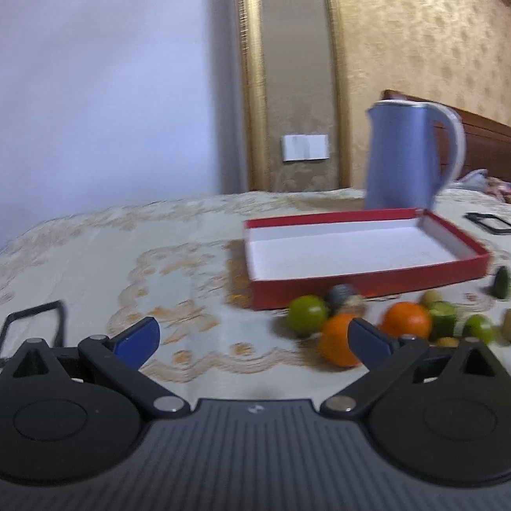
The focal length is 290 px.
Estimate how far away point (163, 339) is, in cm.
25.5
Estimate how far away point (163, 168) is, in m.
0.966
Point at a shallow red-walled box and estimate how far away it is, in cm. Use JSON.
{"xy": [382, 252], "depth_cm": 39.4}
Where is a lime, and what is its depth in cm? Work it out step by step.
Location: (308, 315)
Opposite edges: (287, 324), (326, 306)
Apparent span = √((326 - 287)² + (324 - 306)²) = 43 px
True span ≈ 3.8 cm
Depth = focal length × true span / apparent span = 290 × 3.8 / 43 = 25.6 cm
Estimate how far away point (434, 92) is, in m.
1.158
